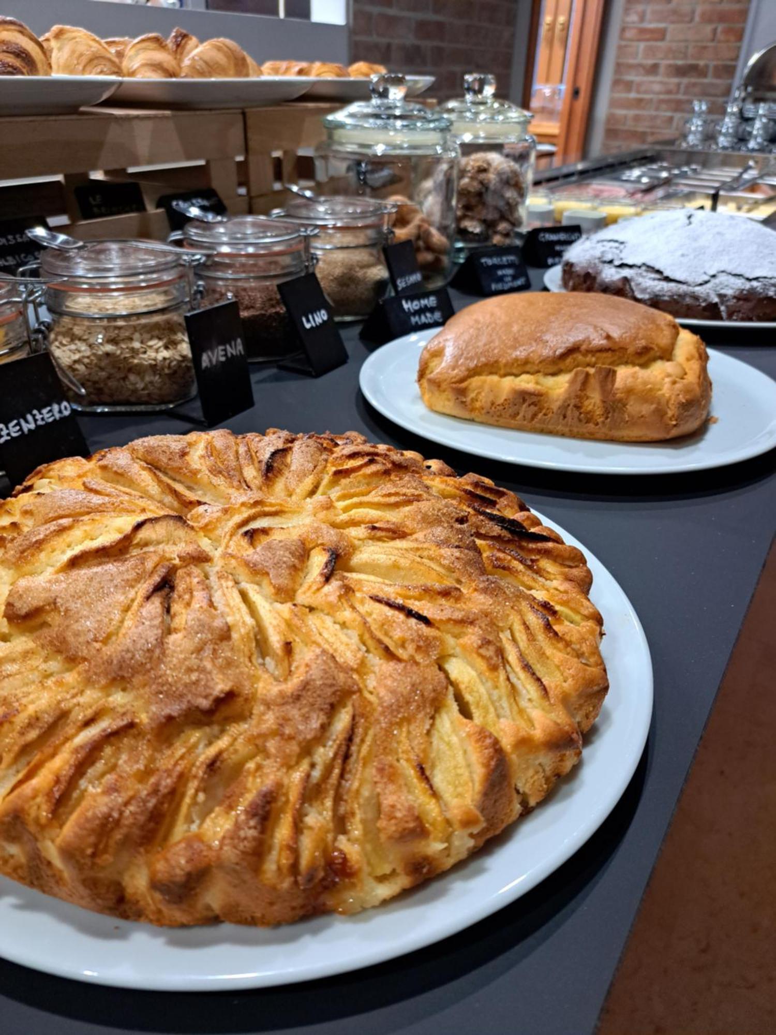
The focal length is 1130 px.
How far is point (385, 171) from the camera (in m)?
1.07
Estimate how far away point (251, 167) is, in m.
1.14
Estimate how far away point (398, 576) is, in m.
0.57
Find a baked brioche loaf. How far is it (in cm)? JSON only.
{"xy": [569, 368], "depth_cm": 80.1}
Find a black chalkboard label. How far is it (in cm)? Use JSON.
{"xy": [219, 361], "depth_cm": 80.3}
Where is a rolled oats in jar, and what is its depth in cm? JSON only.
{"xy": [120, 326], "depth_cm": 77.9}
